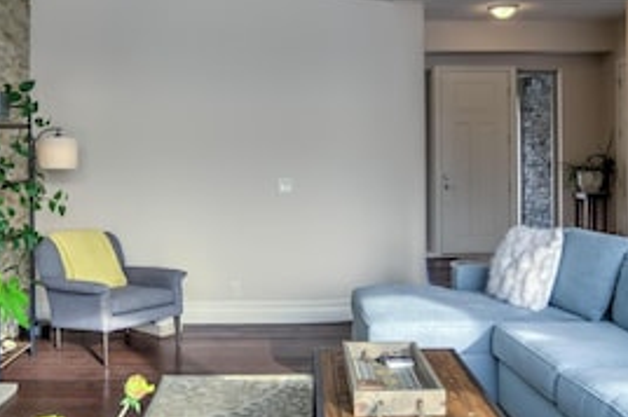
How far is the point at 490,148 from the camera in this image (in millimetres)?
8171

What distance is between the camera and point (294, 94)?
5.22 metres

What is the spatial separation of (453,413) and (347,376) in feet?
1.56

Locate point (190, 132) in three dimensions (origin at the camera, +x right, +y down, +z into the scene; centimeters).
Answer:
(-97, -61, 518)

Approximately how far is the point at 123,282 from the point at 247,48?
77.9 inches

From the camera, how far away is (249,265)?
531cm

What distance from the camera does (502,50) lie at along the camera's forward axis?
297 inches

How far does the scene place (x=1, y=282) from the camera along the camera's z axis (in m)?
3.47

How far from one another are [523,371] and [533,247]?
3.30ft

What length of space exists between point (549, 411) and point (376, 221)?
2.67 meters

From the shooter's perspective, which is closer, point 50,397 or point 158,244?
point 50,397

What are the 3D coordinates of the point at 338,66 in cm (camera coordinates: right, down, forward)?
(18, -113, 523)

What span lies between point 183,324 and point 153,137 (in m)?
1.45

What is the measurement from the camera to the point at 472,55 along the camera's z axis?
7996 millimetres

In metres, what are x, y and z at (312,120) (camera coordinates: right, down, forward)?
(-0.02, -0.71, 5.27)

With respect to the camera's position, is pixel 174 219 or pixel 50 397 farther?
pixel 174 219

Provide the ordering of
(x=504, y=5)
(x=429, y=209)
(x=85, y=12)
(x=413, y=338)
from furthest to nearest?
(x=429, y=209)
(x=504, y=5)
(x=85, y=12)
(x=413, y=338)

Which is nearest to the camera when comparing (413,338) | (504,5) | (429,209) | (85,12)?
(413,338)

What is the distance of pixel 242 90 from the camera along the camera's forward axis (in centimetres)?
517

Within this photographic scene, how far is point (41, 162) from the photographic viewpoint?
4716 mm

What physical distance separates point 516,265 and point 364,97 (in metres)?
1.97

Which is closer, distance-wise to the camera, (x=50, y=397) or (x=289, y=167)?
(x=50, y=397)

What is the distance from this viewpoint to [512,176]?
8200 mm
